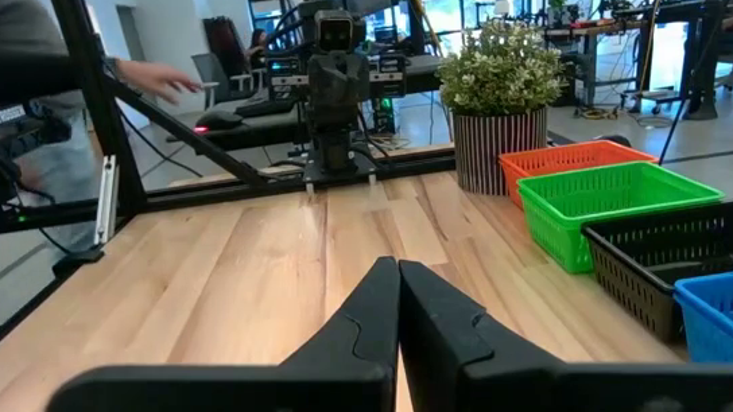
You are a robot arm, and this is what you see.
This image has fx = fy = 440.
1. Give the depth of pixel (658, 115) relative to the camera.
364.2cm
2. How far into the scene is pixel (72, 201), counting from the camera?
76.3cm
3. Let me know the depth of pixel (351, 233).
56.9cm
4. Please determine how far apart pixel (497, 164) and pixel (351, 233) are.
22.3cm
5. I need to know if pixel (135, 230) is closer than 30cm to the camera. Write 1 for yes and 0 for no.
0
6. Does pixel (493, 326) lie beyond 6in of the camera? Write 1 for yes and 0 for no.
0
